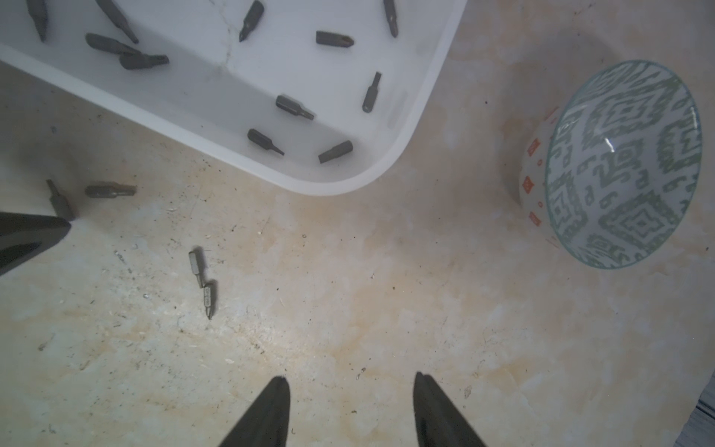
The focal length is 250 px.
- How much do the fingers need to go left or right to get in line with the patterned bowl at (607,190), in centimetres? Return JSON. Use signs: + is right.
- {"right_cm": 20.2}
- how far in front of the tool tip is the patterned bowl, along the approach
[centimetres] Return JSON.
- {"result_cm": 13.4}
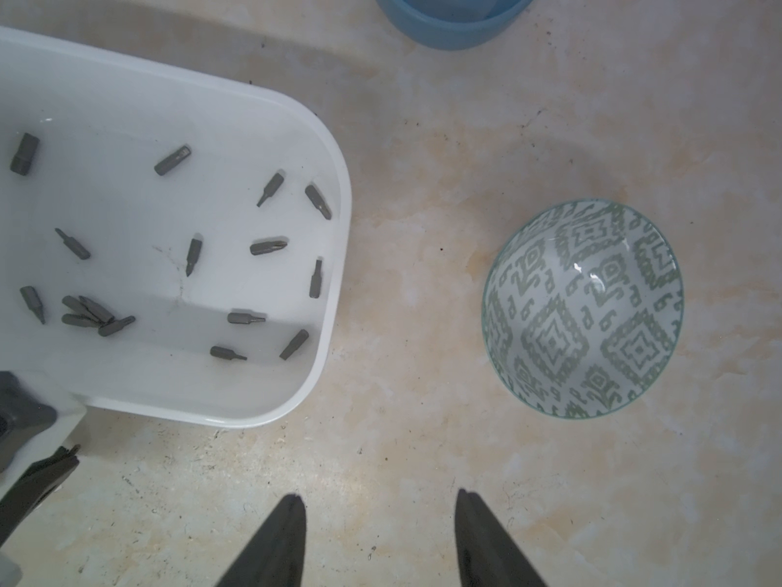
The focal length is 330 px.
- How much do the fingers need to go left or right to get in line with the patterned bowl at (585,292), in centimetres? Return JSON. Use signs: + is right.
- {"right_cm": 14.2}
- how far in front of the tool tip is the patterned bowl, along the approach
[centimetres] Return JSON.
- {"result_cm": 15.1}
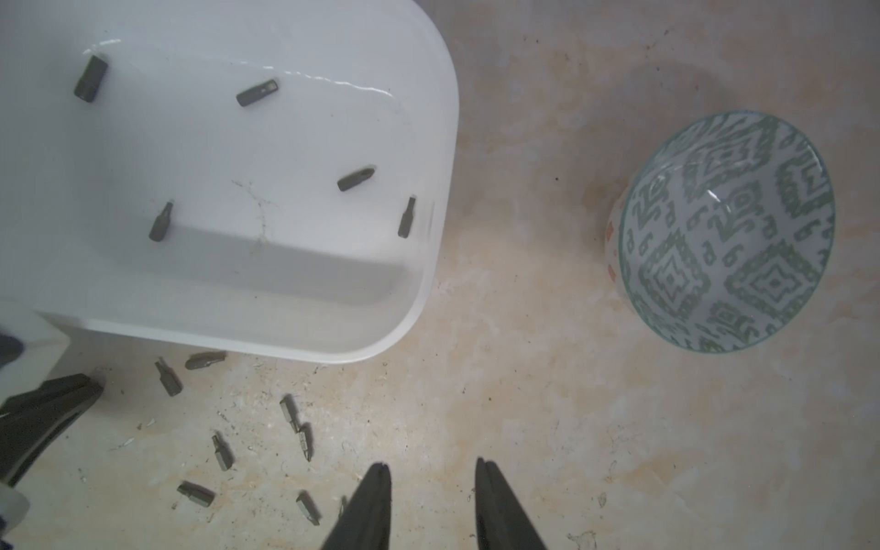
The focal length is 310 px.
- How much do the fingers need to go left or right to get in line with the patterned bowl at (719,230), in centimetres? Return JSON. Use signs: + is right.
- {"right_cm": 18.5}
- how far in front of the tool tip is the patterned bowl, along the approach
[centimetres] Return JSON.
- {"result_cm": 13.5}
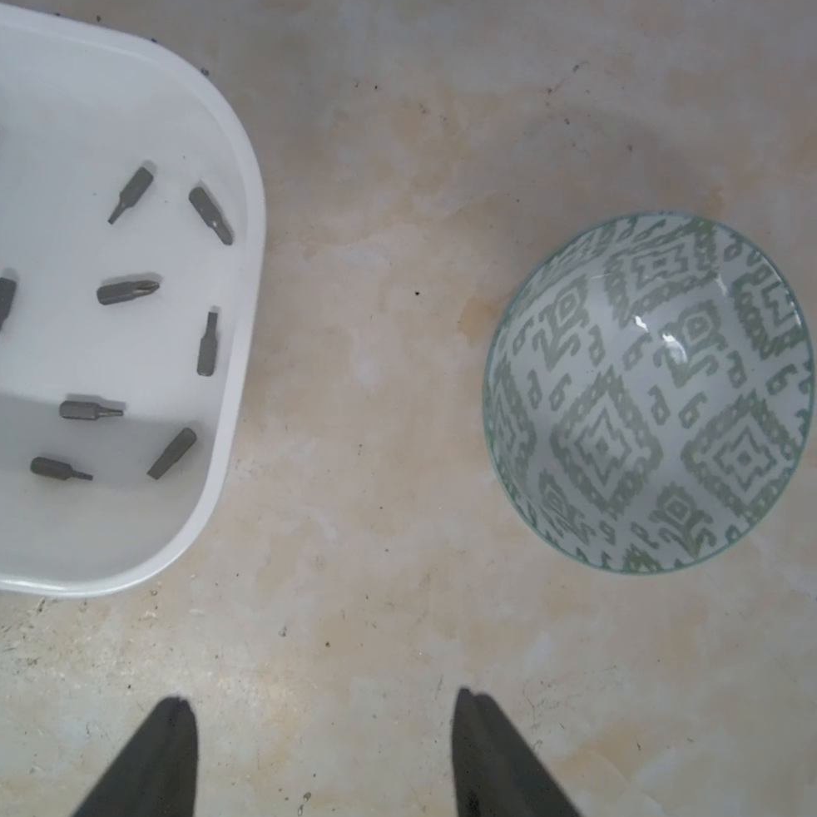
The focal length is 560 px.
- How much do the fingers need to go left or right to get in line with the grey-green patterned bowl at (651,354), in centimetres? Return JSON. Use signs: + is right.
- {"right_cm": 13.6}
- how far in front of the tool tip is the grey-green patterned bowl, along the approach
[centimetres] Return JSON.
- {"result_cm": 15.7}
